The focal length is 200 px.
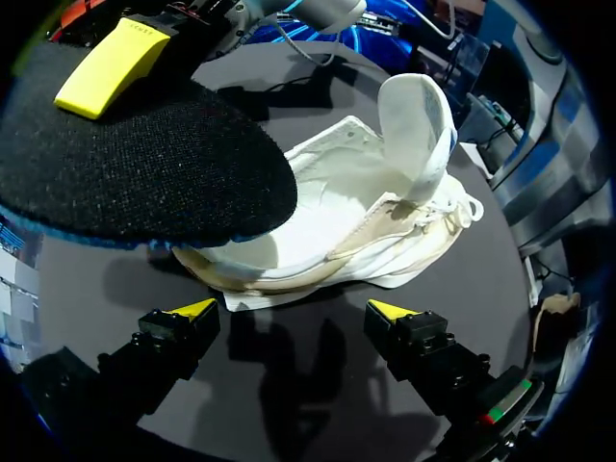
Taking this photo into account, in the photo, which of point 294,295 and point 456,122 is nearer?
point 294,295

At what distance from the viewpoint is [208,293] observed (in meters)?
0.174

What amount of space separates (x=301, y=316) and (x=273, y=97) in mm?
355

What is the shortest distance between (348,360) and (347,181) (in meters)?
0.156

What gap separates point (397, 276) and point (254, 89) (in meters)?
0.408

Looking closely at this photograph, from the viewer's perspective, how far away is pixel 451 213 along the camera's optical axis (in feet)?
0.467

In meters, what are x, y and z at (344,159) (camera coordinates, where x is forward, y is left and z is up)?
(0.132, -0.029, 0.049)

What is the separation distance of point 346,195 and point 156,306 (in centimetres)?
21.6

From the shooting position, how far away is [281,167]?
82mm

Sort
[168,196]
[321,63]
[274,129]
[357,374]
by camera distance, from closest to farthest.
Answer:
[168,196] < [357,374] < [274,129] < [321,63]

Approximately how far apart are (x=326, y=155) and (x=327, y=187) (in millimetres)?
32

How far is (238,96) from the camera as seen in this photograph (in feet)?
1.038

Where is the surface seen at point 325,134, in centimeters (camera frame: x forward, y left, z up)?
(11.3, -1.4, 5.8)

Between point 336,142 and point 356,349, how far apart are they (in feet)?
0.564

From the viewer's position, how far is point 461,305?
0.176m

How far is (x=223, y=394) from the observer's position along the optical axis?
133mm

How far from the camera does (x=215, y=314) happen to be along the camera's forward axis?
0.309 ft

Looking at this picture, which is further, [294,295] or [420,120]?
[294,295]

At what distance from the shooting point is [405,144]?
4.10 inches

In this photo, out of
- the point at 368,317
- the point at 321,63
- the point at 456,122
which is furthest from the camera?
the point at 456,122

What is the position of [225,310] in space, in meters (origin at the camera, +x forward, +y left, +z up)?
(0.169, 0.070, -0.073)

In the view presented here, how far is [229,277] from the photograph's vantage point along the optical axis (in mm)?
100

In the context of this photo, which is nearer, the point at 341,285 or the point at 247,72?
the point at 341,285
